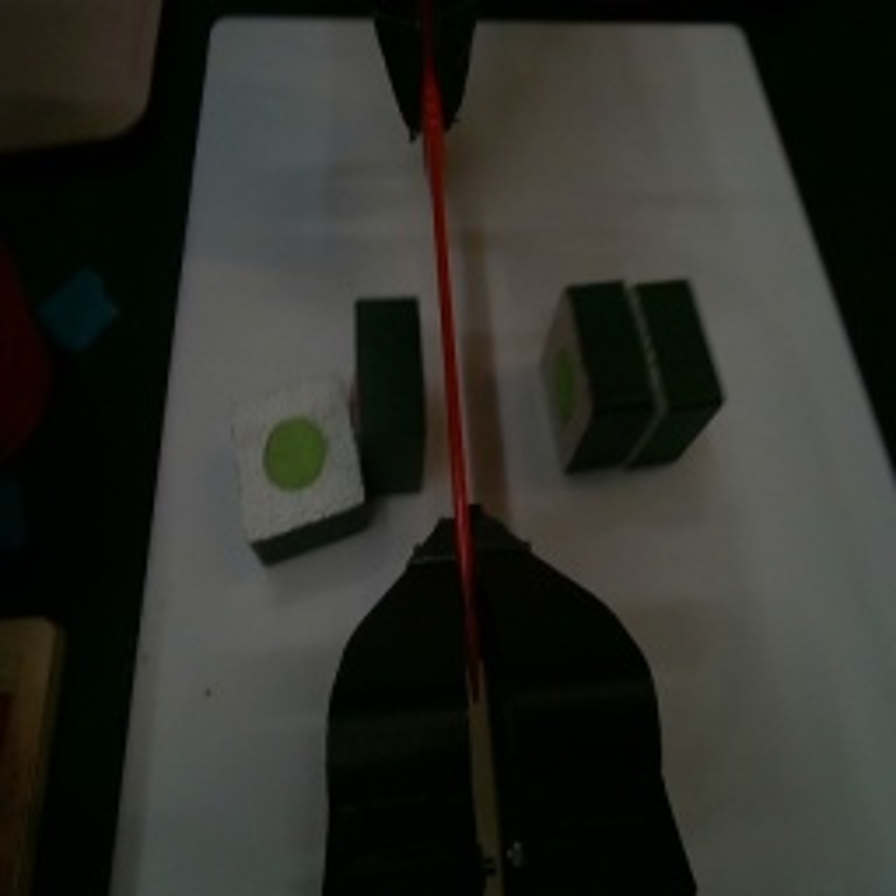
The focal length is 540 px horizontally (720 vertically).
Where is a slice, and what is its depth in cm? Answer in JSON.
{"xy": [386, 379], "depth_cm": 15.4}
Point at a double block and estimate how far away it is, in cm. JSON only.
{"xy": [635, 372], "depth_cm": 16.1}
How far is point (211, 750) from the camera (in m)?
0.154
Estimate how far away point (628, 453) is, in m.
0.178
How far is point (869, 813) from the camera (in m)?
0.158
